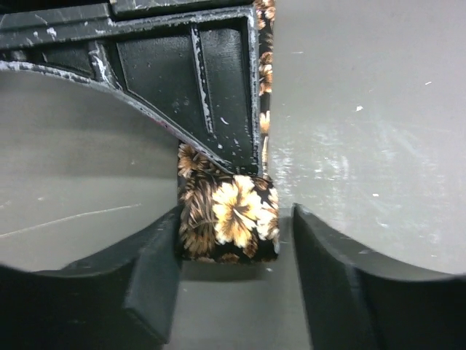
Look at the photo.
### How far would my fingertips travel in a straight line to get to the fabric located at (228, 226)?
0.034 m

